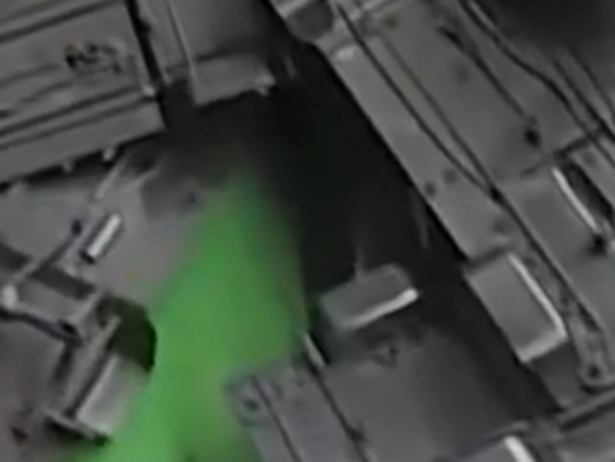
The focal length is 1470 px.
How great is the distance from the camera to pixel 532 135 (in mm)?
402

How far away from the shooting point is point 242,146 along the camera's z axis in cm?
47.3

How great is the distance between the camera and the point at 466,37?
42.4cm

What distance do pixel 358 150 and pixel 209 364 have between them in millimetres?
86

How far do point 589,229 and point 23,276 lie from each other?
163 millimetres

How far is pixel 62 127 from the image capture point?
458mm

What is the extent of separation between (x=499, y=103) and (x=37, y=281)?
14.4 centimetres

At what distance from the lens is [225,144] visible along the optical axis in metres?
0.472

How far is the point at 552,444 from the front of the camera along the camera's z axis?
0.374 meters

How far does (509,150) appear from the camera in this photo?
40.4 cm

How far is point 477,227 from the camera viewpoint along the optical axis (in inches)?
15.71

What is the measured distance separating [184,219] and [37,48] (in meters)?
0.074

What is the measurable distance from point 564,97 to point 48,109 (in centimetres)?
16.0

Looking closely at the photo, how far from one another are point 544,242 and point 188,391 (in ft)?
0.379

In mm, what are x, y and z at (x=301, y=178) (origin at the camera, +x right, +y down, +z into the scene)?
(-2, -17, 472)

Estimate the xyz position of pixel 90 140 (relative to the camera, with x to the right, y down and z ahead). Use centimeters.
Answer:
(-6.8, -2.8, 45.6)

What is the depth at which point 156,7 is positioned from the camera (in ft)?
1.539

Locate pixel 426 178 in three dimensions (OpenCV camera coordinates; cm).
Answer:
(3.2, -1.4, 40.6)
